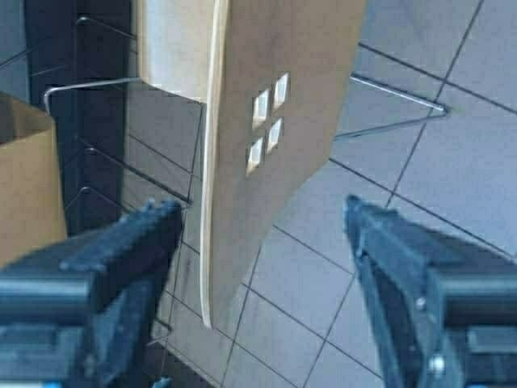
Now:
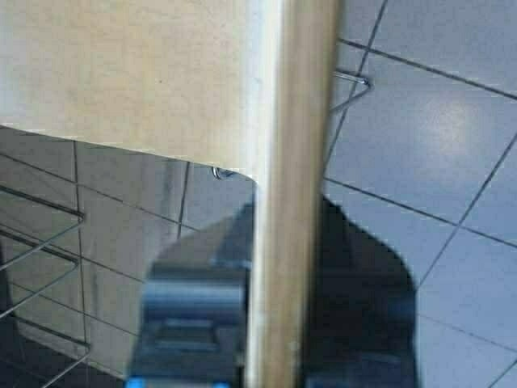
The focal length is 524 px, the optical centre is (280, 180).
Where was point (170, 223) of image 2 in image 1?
hidden
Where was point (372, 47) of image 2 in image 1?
[449, 79]
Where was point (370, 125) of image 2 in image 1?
[440, 149]
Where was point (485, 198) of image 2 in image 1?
out of view
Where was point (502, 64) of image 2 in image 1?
out of view
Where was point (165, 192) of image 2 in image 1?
hidden
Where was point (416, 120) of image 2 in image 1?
[481, 148]
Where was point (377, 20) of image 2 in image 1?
[454, 57]
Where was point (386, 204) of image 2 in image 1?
[448, 226]
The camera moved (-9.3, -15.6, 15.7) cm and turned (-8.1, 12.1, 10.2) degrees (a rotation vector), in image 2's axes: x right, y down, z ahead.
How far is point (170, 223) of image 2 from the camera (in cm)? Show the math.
Match in image 1: hidden, so can't triangulate
Estimated depth ≈ 121.5 cm
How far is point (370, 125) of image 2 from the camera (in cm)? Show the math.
Match in image 1: (440, 149)
Lens distortion: small
Without the rotation = (440, 149) rotated by (8.1, -12.1, -10.2) degrees = (313, 58)
Disparity in y = 58 - 125 = -67 px
Pixels from centre = 58 - 180 = -122 px
Depth = (focal length * move down - pixels from centre * move ahead) / disparity = (524 * (-15.6) - (-122) * 15.7) / (-67) = (-8174.4 - (-1915.4)) / (-67) = -6259 / (-67) = 93.4 cm
